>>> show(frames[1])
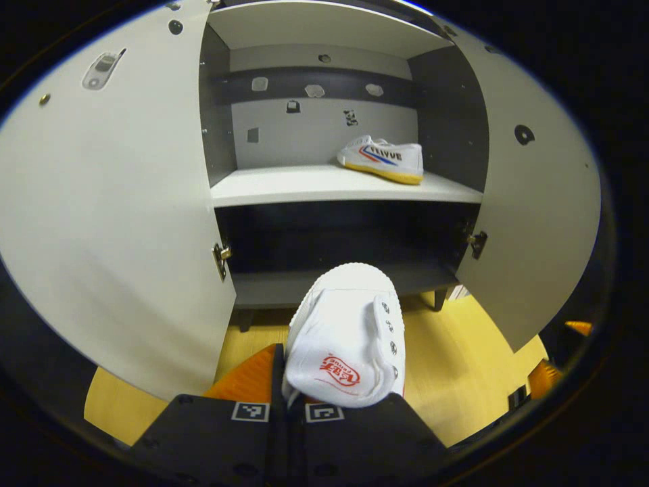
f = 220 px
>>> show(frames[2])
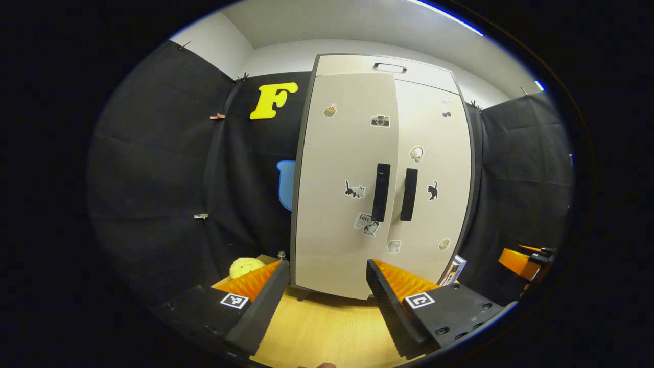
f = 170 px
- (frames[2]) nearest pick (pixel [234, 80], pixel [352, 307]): pixel [352, 307]
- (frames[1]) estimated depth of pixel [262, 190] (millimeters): 282
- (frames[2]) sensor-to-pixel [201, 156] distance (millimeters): 744
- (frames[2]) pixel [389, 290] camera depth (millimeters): 83
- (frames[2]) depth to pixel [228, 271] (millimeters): 842
